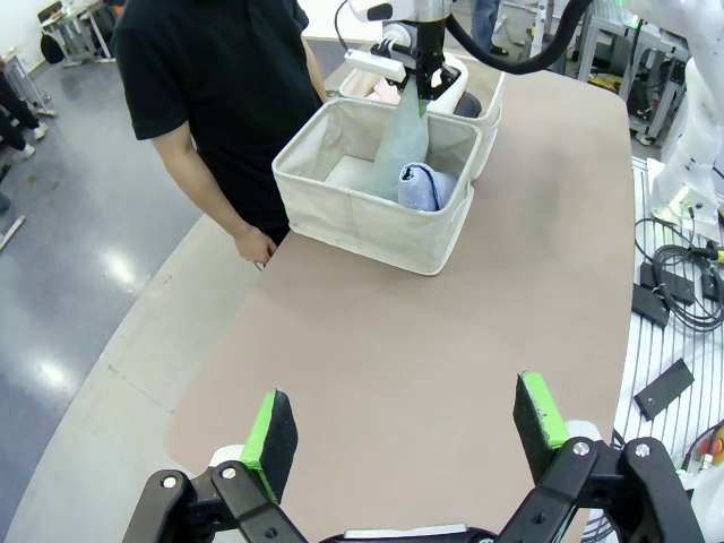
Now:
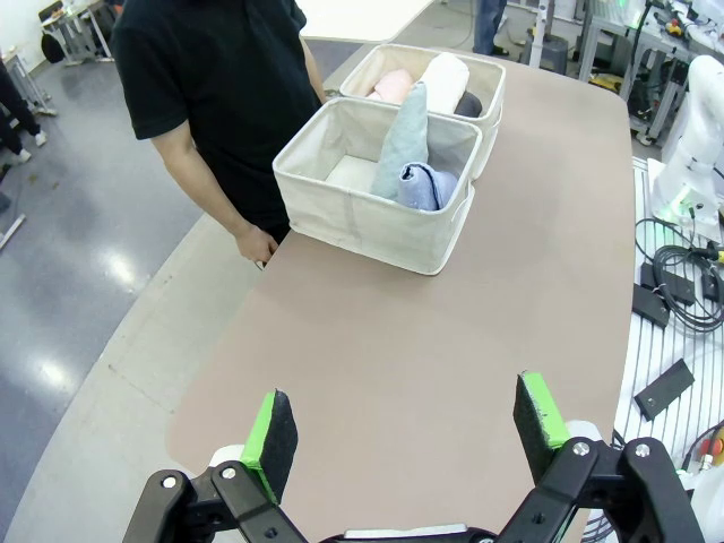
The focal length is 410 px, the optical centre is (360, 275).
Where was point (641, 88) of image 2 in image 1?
[641, 88]
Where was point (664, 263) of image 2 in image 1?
[664, 262]
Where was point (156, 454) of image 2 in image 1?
[156, 454]
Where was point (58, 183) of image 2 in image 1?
[57, 184]
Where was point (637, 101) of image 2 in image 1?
[636, 100]
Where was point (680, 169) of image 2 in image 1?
[679, 169]
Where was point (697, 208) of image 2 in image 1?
[696, 208]
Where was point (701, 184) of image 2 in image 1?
[701, 184]
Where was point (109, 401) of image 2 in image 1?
[109, 401]
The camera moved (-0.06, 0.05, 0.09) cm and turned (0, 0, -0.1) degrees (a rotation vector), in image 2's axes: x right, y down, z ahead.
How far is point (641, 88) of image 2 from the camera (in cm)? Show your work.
Same point in image 1: (641, 88)
Lens distortion: too large to triangulate
Estimated depth ≈ 197.1 cm
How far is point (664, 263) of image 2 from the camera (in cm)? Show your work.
Same point in image 1: (664, 262)
Lens distortion: too large to triangulate
Estimated depth ≈ 75.4 cm
